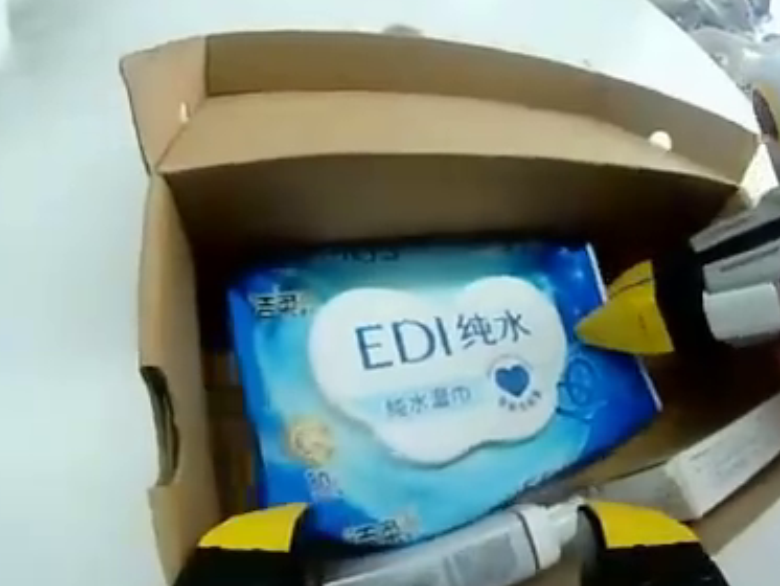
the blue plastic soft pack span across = 11.0 centimetres
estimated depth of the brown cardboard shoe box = 13.7 centimetres
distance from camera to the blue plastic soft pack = 16.0 centimetres
